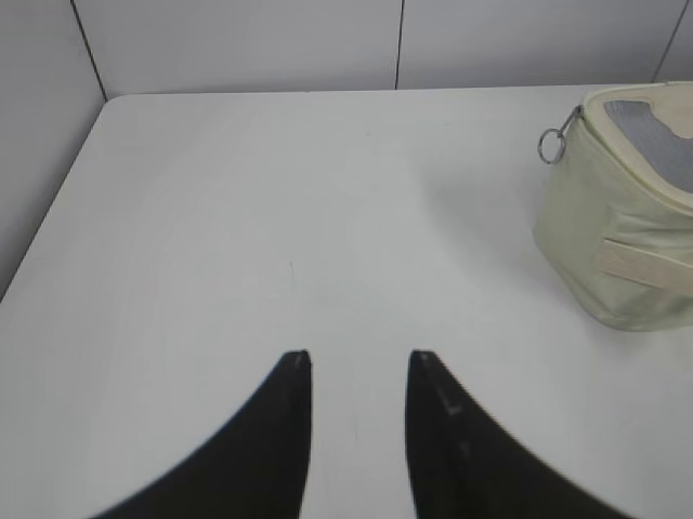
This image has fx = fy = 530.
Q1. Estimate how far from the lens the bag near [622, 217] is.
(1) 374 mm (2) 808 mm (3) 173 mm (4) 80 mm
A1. (1) 374 mm

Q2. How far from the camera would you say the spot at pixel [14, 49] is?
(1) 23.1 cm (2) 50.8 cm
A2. (2) 50.8 cm

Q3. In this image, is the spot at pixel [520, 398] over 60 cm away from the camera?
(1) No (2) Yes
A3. (1) No

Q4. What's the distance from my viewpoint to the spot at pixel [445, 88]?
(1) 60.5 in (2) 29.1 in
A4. (2) 29.1 in

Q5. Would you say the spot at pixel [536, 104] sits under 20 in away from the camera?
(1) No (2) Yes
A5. (1) No

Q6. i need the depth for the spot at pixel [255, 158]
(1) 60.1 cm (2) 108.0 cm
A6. (1) 60.1 cm

